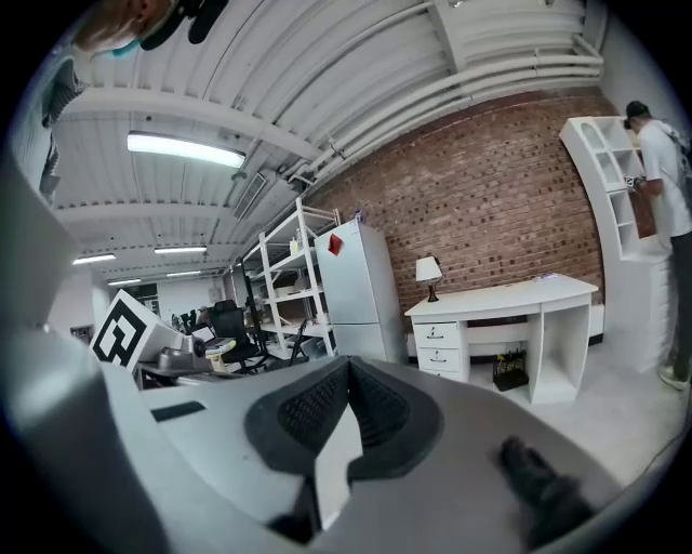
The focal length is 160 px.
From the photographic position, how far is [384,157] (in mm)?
1680

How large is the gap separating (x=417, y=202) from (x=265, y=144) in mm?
2033

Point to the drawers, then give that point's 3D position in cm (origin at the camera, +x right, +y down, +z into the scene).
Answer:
(442, 355), at (65.2, 55.7, 98.7)

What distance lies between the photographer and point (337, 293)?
1.461m

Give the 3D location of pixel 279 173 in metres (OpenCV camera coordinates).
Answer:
(-1.060, -1.549, 2.123)

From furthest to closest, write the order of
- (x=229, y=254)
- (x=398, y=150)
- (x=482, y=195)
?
(x=229, y=254), (x=398, y=150), (x=482, y=195)

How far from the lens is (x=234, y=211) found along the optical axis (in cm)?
253.7

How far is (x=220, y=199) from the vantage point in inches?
94.13

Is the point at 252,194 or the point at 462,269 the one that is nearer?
the point at 462,269

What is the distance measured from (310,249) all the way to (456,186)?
1575 mm

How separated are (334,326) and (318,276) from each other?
0.883 metres

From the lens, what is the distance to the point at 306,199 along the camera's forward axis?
8.394 ft

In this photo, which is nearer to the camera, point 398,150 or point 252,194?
point 398,150

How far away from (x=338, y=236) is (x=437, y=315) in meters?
0.993

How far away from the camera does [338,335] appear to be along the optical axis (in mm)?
1507

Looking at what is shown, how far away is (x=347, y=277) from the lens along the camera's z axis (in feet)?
4.529

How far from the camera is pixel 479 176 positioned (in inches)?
44.64

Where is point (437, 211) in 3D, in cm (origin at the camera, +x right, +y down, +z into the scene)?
(86.2, -63.3, 143.1)
